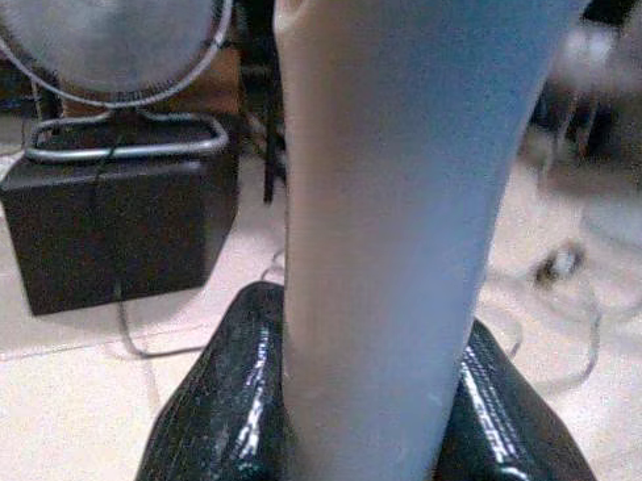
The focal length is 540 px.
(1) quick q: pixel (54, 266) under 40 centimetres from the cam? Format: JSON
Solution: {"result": false}
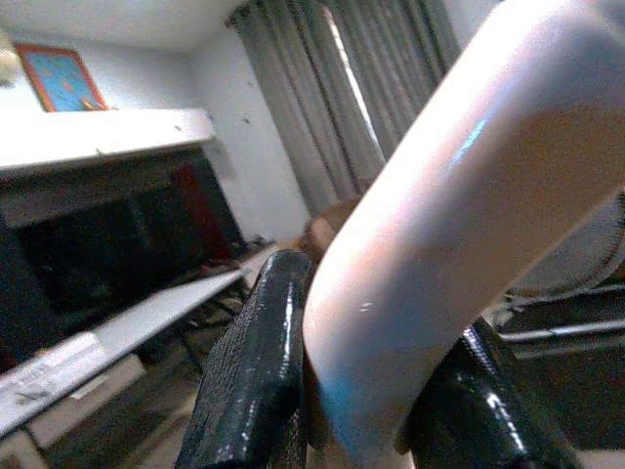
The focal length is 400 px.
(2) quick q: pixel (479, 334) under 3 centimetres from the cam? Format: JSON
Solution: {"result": false}
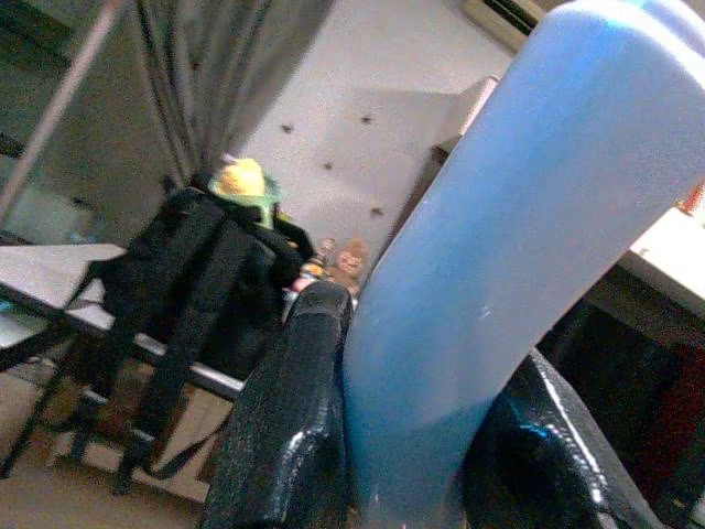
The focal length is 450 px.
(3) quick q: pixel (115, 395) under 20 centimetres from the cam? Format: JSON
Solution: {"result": false}
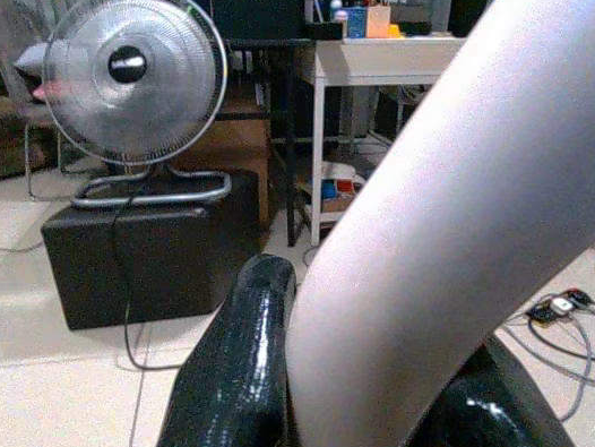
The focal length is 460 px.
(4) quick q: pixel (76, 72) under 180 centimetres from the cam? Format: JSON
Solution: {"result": true}
